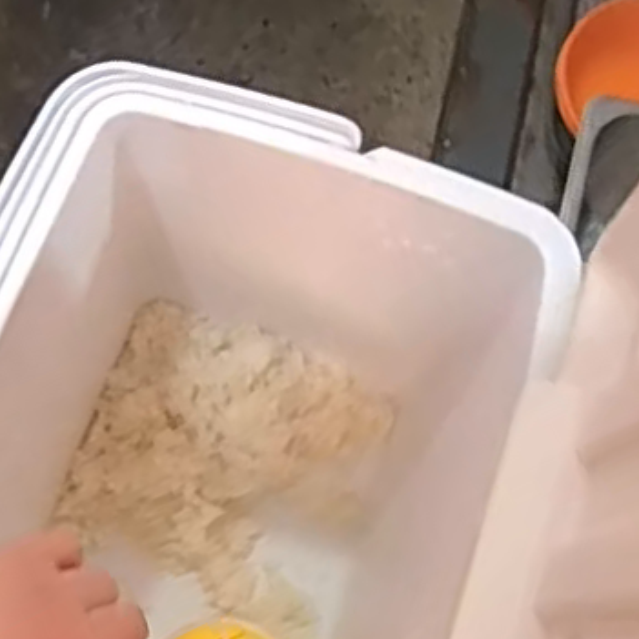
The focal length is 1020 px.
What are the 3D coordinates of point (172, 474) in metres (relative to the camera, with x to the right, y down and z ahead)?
(-0.112, 0.118, 0.758)

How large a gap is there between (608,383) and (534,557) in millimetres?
83

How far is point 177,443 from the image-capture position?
0.763m

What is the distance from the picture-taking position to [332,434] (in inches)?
32.33

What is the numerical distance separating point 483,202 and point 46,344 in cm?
47.8

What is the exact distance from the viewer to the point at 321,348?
0.830 metres

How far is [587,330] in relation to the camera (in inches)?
19.43

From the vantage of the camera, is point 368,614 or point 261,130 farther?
point 368,614

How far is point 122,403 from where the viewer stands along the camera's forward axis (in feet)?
2.587

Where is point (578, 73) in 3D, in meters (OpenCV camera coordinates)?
(0.204, -0.196, 0.868)

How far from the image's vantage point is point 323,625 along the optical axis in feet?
2.573

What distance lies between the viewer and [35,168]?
0.518m

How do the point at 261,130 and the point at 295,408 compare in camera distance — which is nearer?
the point at 261,130

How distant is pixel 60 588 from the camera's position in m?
0.414

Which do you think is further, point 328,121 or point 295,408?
point 295,408

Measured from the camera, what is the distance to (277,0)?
4.872ft

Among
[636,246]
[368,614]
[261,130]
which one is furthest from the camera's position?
[368,614]

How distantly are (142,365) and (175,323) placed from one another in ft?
0.142

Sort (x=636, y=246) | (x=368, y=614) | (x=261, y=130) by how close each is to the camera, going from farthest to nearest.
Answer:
(x=368, y=614) > (x=261, y=130) > (x=636, y=246)

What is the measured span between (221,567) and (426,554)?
0.164 metres

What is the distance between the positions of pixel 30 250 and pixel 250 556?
0.379 meters

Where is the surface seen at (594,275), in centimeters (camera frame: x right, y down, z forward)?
(12.8, -2.0, 50.5)

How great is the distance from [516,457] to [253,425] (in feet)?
1.111
